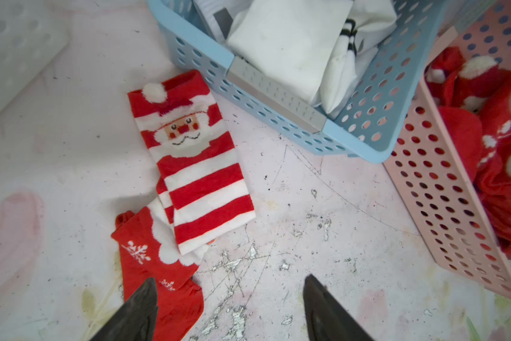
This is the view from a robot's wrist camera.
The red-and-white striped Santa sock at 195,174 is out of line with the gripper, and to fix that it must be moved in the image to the right.
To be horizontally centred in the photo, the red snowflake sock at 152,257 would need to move right.
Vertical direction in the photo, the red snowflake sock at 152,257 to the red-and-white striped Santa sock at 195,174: up.
